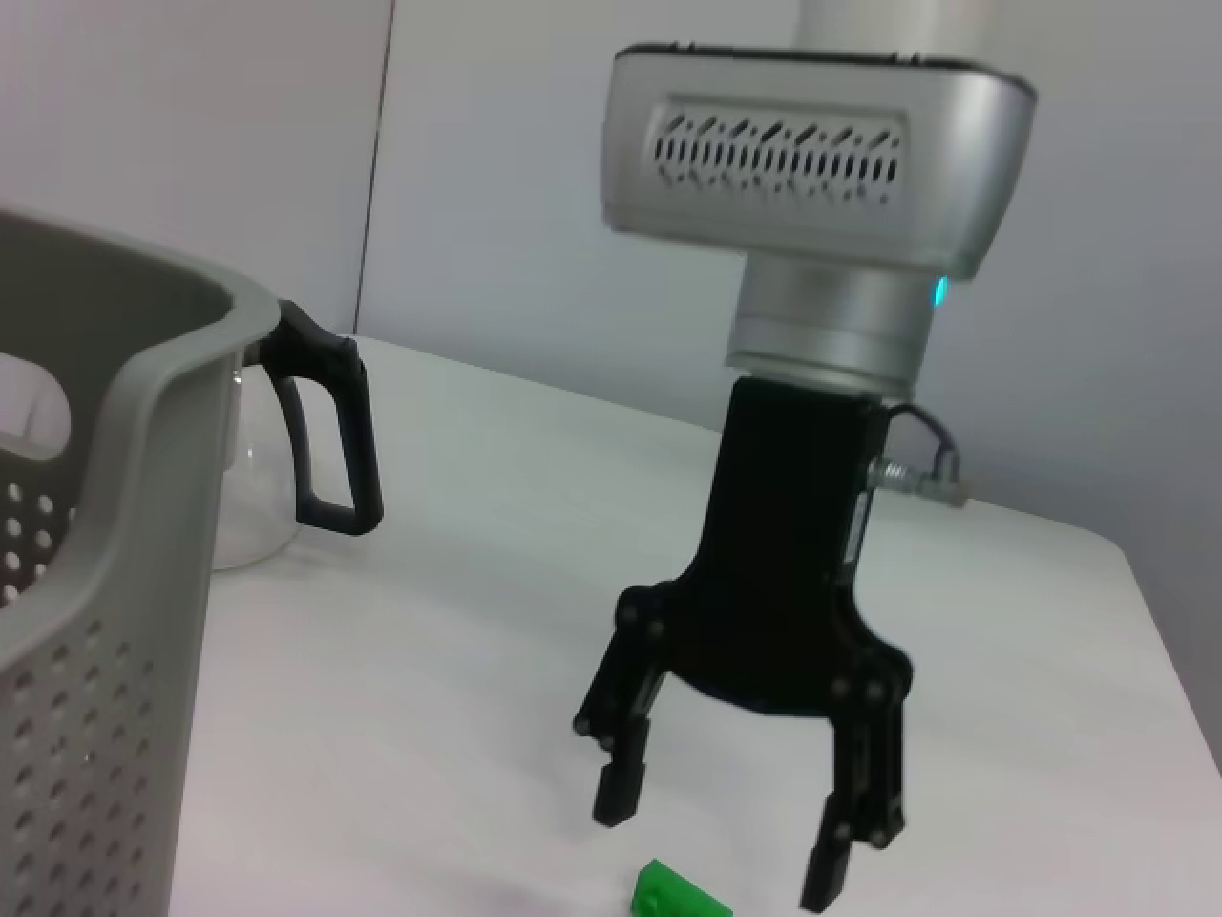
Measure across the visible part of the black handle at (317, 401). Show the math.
True size ≈ 11.4 cm
Edges: (285, 301), (360, 534)
Size in pixels = sqrt((360 - 285)^2 + (534 - 301)^2) = 245 px
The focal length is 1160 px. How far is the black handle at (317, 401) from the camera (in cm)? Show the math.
Depth = focal length * true size / size in pixels = 1160 * 11.4 / 245 = 54.0 cm
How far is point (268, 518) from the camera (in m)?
0.56
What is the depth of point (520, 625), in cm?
53.9
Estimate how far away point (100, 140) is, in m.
0.58
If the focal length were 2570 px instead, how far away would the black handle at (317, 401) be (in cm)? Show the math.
Depth = focal length * true size / size in pixels = 2570 * 11.4 / 245 = 119.6 cm
